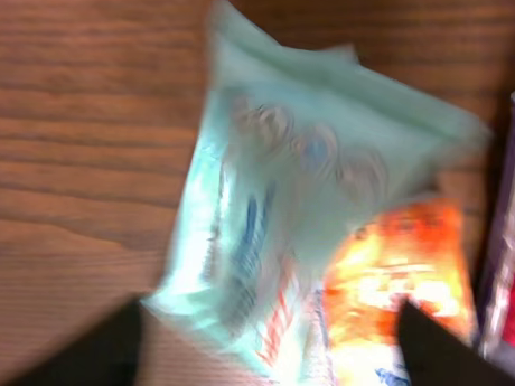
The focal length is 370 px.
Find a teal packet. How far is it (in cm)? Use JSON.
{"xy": [325, 141], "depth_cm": 14.7}
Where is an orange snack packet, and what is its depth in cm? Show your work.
Pixel: (400, 261)
Edge pixels: (323, 303), (469, 285)
Size in pixels = √((469 − 323)² + (303 − 285)²) = 147 px
Physical size ≈ 4.9 cm
Depth = focal length × physical size / size in pixels = 370 × 4.9 / 147 = 12.3 cm
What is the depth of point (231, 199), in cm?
15.6
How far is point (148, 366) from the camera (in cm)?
17.8
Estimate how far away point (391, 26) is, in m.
0.137
